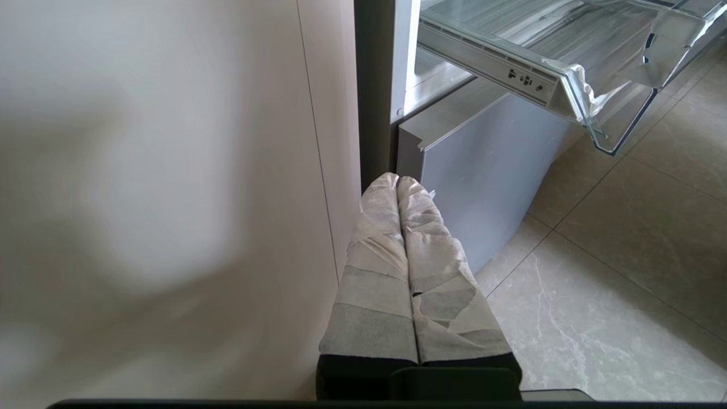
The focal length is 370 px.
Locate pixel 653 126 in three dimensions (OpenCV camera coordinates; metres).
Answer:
(1.307, -0.365, 1.669)

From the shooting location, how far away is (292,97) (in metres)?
0.390

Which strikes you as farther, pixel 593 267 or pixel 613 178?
pixel 613 178

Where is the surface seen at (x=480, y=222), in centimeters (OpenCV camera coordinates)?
(27.4, 3.5, 86.9)

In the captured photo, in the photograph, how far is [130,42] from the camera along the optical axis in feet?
0.861

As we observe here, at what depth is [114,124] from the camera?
288 millimetres

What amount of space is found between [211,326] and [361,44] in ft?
1.428

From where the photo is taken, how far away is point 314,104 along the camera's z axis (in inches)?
16.50

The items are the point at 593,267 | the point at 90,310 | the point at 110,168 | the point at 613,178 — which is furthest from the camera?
the point at 613,178

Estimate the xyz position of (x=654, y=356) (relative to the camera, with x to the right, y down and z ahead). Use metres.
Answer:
(0.868, 0.444, 1.103)

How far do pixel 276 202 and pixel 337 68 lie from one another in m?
0.179

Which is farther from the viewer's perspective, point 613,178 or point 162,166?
point 613,178

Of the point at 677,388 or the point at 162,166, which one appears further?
the point at 677,388

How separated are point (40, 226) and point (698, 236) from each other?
1807 mm

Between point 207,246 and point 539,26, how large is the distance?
63.5 centimetres

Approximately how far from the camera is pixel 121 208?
1.095ft

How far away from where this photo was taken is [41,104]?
0.820ft

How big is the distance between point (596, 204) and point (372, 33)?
1.356 m

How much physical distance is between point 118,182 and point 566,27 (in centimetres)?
74.4

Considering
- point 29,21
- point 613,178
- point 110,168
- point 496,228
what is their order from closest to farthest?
1. point 29,21
2. point 110,168
3. point 496,228
4. point 613,178

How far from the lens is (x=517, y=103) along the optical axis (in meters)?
0.600

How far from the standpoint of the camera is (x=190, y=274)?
44.4 centimetres

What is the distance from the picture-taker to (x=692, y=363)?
1091 millimetres
